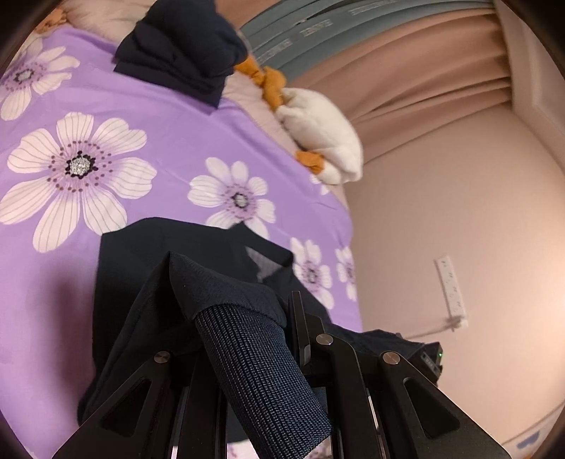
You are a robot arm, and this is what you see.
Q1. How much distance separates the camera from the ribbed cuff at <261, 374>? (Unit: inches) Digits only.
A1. 2.1

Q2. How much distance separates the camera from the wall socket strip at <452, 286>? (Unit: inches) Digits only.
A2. 34.5

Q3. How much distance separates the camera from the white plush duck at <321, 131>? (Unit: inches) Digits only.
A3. 27.9

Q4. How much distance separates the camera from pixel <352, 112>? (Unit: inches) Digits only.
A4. 46.5

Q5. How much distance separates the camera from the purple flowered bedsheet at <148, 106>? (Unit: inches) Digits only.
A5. 12.5

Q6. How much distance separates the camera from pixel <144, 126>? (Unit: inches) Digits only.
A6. 11.9

